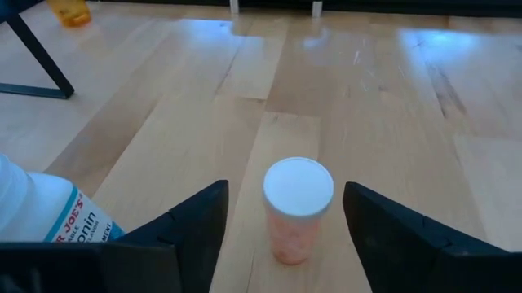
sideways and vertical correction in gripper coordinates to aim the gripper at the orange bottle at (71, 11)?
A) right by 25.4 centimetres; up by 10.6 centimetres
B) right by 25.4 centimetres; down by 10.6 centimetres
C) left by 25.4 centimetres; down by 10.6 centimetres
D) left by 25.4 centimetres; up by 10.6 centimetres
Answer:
D) left by 25.4 centimetres; up by 10.6 centimetres
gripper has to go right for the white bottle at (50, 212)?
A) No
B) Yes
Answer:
A) No
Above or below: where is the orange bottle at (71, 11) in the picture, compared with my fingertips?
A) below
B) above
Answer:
B) above
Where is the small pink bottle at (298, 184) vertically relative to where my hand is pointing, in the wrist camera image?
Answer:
Up by 0.8 centimetres.
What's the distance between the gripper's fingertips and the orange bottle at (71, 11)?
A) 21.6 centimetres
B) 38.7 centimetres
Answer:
B) 38.7 centimetres
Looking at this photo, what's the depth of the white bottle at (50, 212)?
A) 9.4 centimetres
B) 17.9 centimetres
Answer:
A) 9.4 centimetres
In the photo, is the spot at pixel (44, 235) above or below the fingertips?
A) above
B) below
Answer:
B) below
